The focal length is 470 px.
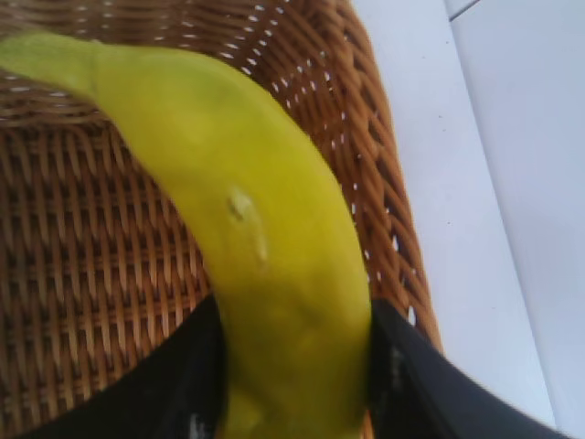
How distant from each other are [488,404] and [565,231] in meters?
0.218

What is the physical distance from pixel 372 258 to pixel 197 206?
0.229 ft

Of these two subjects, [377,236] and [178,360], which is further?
[377,236]

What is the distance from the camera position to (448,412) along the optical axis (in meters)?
0.072

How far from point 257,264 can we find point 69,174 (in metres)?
0.110

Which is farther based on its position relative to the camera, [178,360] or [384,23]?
[384,23]

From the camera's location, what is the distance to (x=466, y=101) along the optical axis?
0.286m

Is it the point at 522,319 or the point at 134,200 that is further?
the point at 522,319

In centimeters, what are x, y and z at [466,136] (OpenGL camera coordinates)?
(10.2, 4.4, -28.2)

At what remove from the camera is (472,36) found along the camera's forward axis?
284 millimetres

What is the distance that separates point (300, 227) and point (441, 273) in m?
0.183

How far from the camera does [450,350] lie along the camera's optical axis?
9.94 inches

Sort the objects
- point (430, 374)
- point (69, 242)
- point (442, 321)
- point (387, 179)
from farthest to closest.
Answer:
point (442, 321) → point (69, 242) → point (387, 179) → point (430, 374)

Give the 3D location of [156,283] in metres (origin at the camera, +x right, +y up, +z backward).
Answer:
(-0.053, -0.029, -0.180)

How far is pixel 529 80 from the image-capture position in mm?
261

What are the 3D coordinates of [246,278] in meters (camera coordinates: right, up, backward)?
(-0.010, -0.014, -0.094)

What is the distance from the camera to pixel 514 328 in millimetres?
278

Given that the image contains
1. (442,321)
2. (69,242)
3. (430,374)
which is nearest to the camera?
(430,374)

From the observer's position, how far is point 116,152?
17.8 centimetres

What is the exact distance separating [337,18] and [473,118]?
0.175 meters

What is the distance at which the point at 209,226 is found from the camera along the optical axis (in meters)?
0.094

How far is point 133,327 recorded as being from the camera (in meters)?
0.174

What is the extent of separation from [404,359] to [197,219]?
0.159ft
